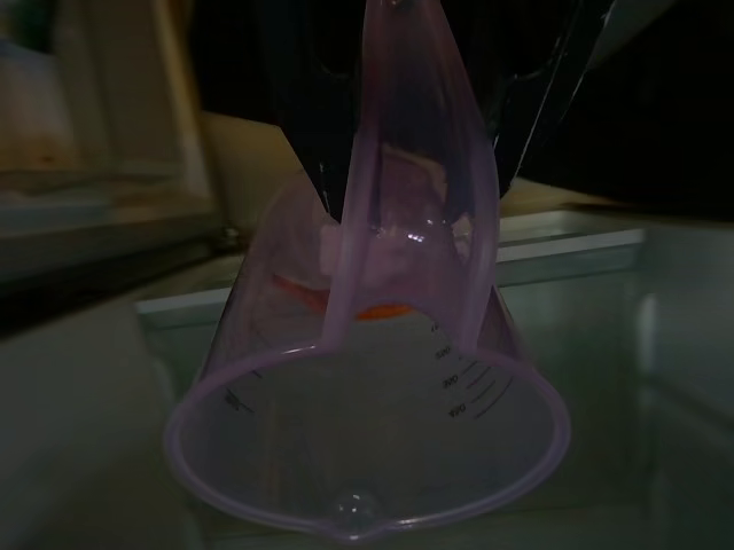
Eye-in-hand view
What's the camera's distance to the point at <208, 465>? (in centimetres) 9.7 centimetres
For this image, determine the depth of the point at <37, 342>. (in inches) 11.9 inches
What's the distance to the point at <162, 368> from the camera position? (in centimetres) 41.7 centimetres
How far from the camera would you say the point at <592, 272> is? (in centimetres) 37.7 centimetres
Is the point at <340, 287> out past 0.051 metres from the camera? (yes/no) yes
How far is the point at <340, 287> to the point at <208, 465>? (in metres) 0.056 metres
